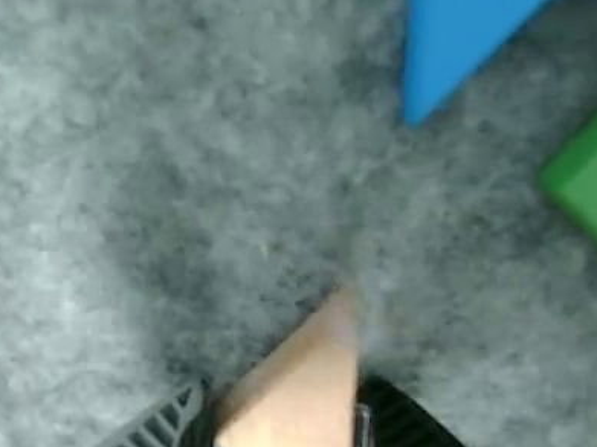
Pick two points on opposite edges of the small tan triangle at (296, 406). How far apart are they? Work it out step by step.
True size ≈ 2.2 cm
Opposite edges: (222, 403), (353, 409)
Size in pixels = sqrt((353 - 222)^2 + (409 - 403)^2) = 131 px
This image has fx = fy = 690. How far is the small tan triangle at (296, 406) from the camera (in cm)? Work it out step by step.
Distance = focal length * true size / size in pixels = 690 * 2.2 / 131 = 11.6 cm
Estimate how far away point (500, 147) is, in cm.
10.0
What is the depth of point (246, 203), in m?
0.101
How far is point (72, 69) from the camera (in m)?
0.091
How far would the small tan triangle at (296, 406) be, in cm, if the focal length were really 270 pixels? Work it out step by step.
Distance = focal length * true size / size in pixels = 270 * 2.2 / 131 = 4.5 cm
